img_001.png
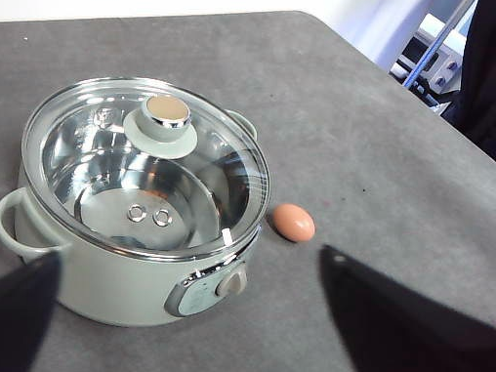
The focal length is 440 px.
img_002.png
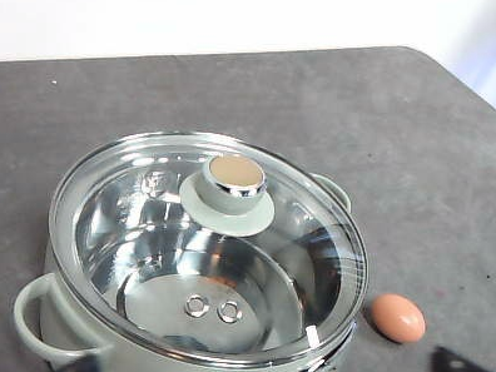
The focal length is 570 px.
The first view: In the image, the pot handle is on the left.
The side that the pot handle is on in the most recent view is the left.
